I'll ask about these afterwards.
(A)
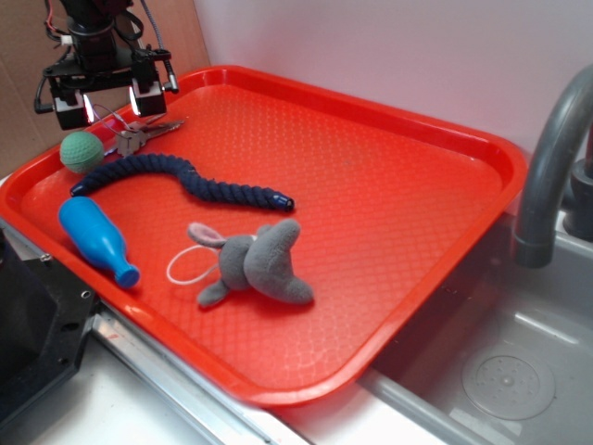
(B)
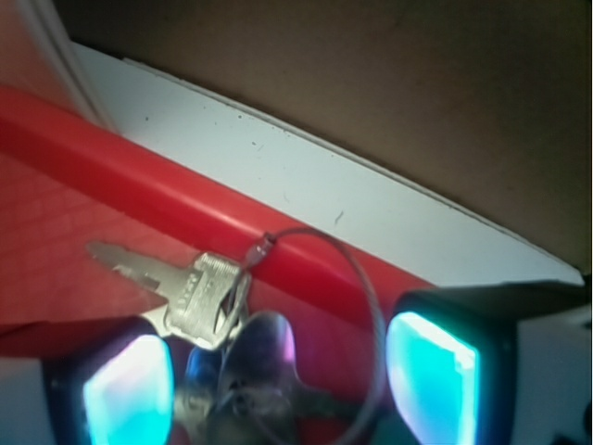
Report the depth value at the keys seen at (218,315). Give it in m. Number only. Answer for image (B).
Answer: 0.085
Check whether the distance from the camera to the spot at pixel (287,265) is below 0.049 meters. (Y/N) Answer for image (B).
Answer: N
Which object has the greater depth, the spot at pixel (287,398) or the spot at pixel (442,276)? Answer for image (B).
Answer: spot at pixel (442,276)
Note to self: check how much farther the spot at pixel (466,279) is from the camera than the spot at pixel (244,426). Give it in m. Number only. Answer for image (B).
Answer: 0.036
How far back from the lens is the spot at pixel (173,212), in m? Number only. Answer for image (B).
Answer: 0.087
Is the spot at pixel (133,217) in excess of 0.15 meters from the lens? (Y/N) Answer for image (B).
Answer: N
